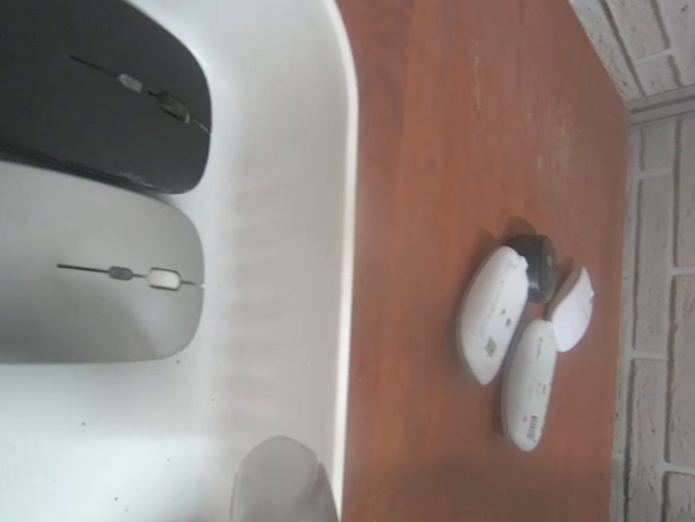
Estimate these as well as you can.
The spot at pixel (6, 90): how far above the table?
approx. 2.2 cm
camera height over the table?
approx. 17.9 cm
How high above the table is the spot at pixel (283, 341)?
approx. 3.8 cm
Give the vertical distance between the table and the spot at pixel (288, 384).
approx. 4.1 cm
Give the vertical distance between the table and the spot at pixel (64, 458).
approx. 0.0 cm
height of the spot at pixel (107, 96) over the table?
approx. 2.3 cm
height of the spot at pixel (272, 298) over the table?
approx. 3.1 cm
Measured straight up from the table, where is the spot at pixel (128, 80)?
approx. 2.4 cm
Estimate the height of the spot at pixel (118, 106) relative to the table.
approx. 2.3 cm
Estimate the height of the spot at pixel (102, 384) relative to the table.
approx. 0.0 cm
